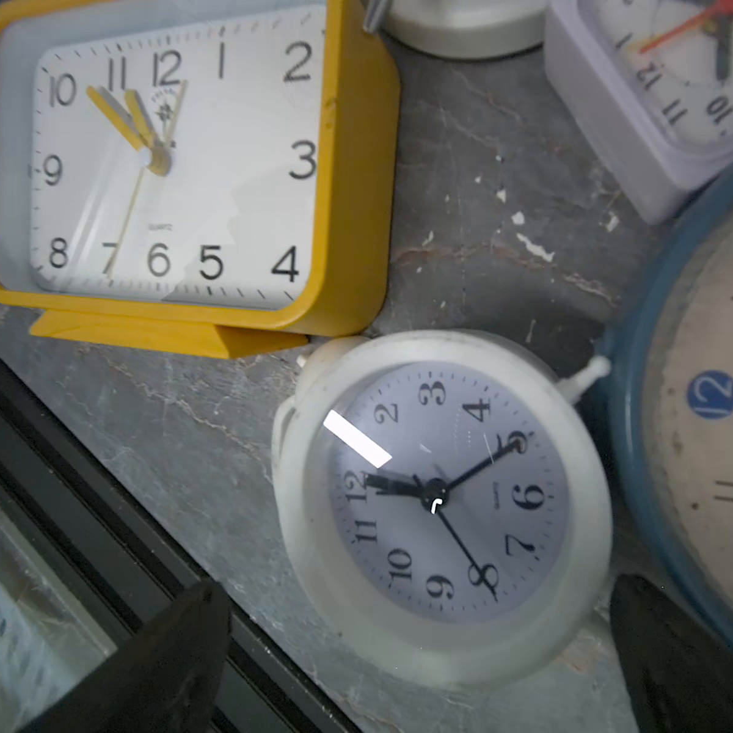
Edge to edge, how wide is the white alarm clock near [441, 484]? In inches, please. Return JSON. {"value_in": 3.4}
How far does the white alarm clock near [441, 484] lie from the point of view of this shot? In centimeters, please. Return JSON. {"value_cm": 11.1}
